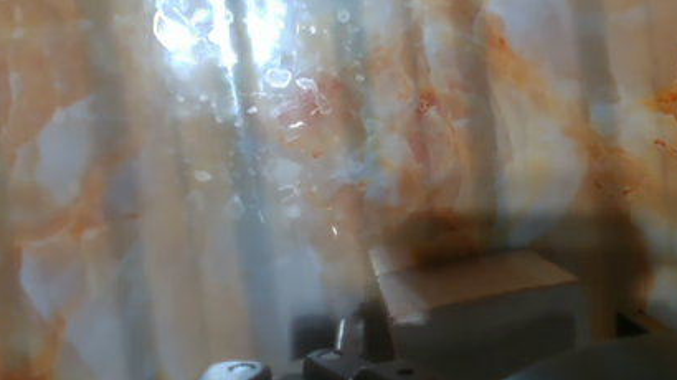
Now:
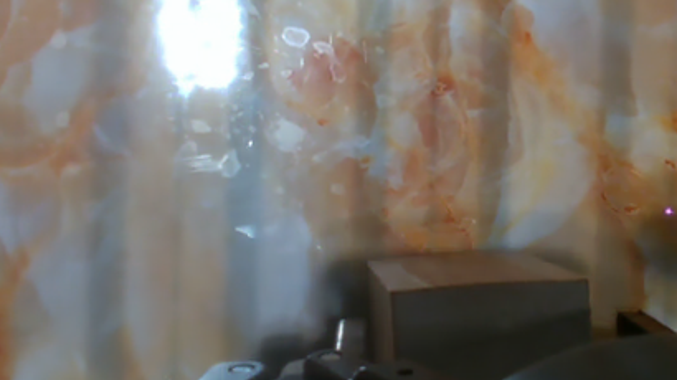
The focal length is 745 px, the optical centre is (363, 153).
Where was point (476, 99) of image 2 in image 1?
[460, 110]
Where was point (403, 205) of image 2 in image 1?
[405, 221]
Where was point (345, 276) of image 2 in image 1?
[358, 296]
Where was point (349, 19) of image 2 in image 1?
[327, 52]
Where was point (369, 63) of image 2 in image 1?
[352, 92]
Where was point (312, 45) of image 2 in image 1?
[296, 83]
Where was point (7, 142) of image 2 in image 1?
[28, 218]
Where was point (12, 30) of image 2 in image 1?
[15, 114]
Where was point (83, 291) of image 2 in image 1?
[118, 344]
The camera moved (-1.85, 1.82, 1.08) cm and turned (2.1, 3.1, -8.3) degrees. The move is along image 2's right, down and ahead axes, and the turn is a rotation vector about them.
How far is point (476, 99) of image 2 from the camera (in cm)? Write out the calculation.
Same point in image 1: (460, 110)
Lens distortion: small
Without the rotation = (460, 110) rotated by (-2.1, -3.1, 8.3) degrees = (422, 149)
Parallax in x = 422 − 476 = -54 px
Pixels from centre = 422 − 363 = 59 px
Depth = (focal length × move right − pixels from centre × move ahead) ÷ parallax = (745 × (-1.85) − 59 × 1.08) ÷ (-54) = (-1378.25 − 63.72) ÷ (-54) = -1441.97 ÷ (-54) = 26.7 cm
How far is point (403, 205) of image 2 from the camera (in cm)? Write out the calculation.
Same point in image 1: (405, 221)
Lens distortion: small
Without the rotation = (405, 221) rotated by (-2.1, -3.1, 8.3) degrees = (353, 251)
Parallax in x = 353 − 403 = -50 px
Pixels from centre = 353 − 363 = -10 px
Depth = (focal length × move right − pixels from centre × move ahead) ÷ parallax = (745 × (-1.85) − (-10) × 1.08) ÷ (-50) = (-1378.25 − (-10.8)) ÷ (-50) = -1367.45 ÷ (-50) = 27.3 cm
